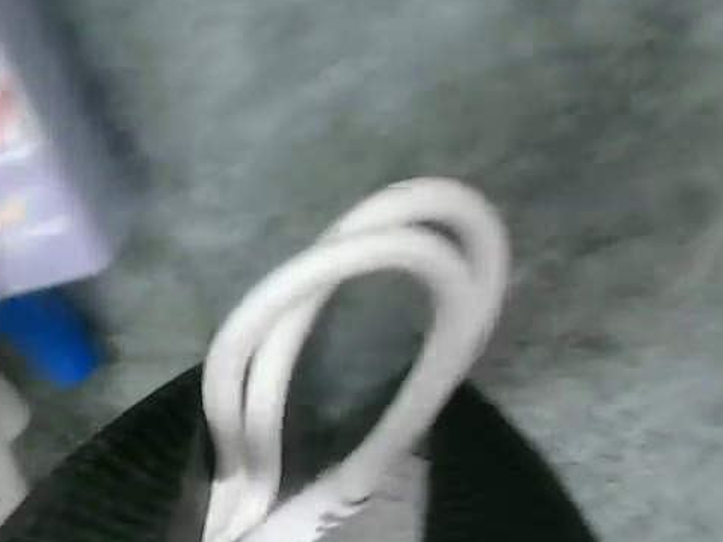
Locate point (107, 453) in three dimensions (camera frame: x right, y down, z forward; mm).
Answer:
(-37, 27, 98)

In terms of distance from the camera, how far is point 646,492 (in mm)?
124

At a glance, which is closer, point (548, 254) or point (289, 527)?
point (548, 254)

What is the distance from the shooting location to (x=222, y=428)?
114 mm

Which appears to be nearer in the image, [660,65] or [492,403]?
[660,65]

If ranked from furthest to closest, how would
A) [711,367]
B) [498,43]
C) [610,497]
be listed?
[610,497] → [711,367] → [498,43]

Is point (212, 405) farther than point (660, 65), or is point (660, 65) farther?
point (212, 405)

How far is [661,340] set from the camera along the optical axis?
0.330 feet

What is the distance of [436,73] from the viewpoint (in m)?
0.079

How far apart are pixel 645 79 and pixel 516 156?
16mm

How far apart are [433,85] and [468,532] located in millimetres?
54

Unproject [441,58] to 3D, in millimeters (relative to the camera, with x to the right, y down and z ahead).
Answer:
(9, -24, 78)

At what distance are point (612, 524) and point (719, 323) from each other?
0.052 m

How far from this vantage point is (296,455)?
0.131 m

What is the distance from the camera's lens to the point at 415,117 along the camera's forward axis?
83 mm

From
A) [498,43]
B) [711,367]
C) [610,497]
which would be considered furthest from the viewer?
[610,497]

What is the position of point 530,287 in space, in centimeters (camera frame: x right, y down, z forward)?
(2.3, 0.2, 9.8)

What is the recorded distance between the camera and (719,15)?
0.240ft

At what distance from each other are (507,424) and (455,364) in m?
0.014

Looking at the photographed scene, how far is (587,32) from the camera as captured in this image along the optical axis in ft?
0.247

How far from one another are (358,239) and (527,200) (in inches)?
0.88

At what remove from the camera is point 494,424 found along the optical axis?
0.111 meters
